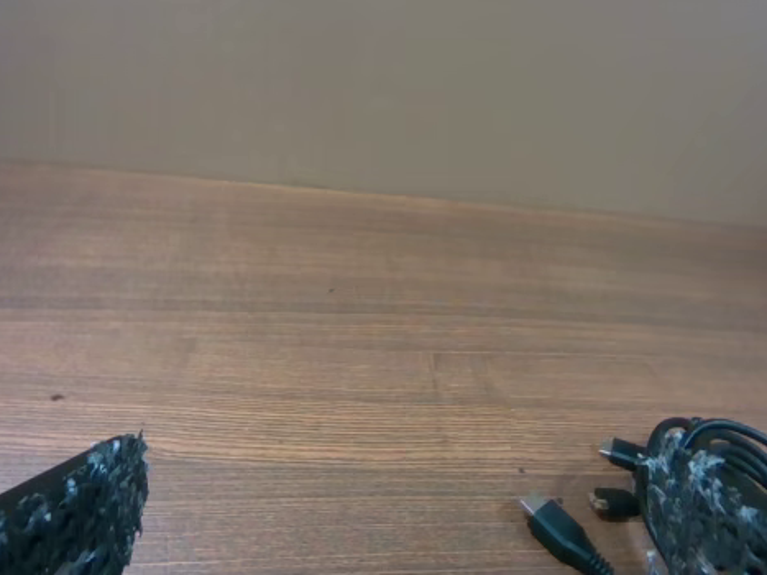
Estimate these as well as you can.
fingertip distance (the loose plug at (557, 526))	20.3 centimetres.
